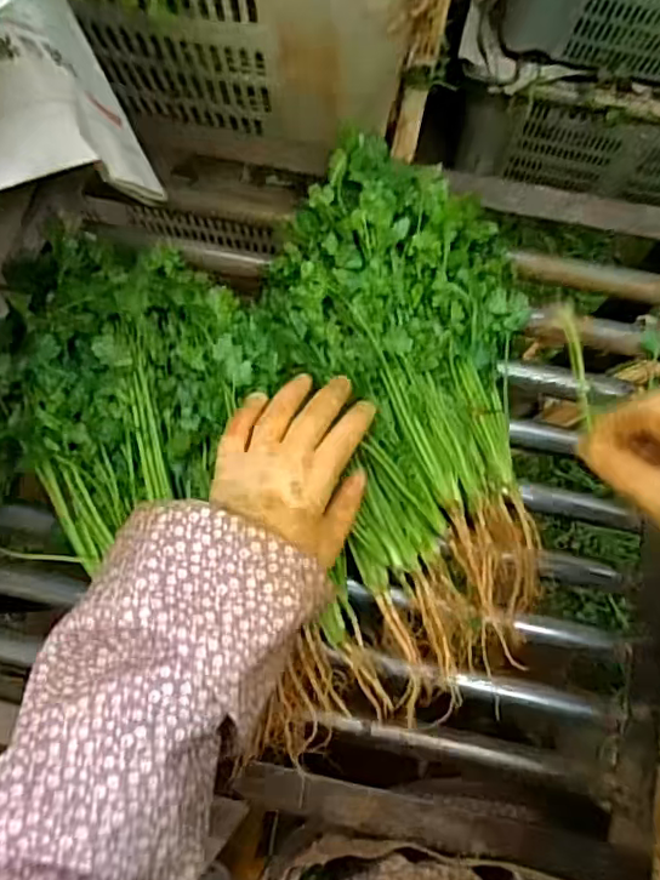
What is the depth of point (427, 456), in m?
0.455
